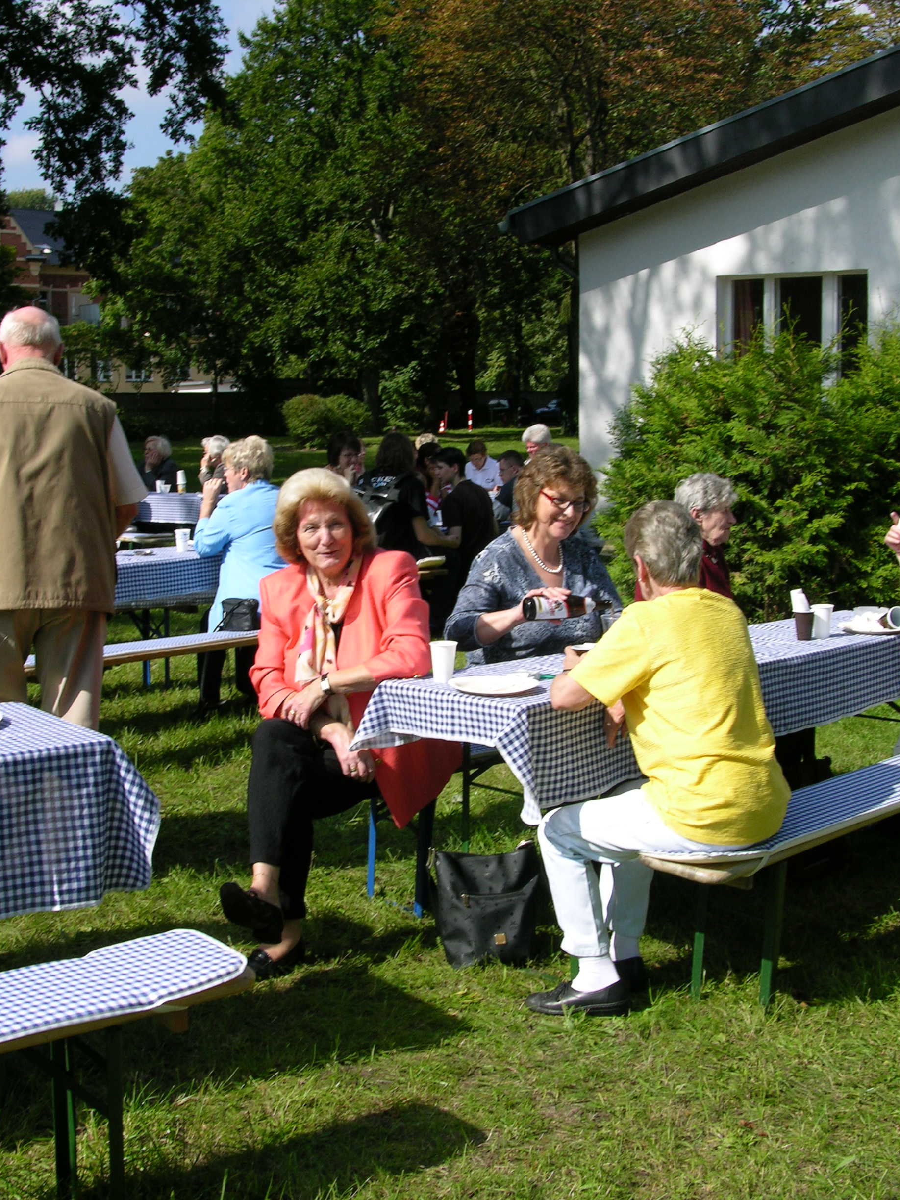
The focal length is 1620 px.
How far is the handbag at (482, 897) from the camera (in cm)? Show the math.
Edges: (523, 842), (523, 962)
Real span: about 32.0 cm
Apparent span = 962 - 842 = 120 px
Depth = focal length * real span / apparent span = 1620 * 32.0 / 120 = 432.0 cm
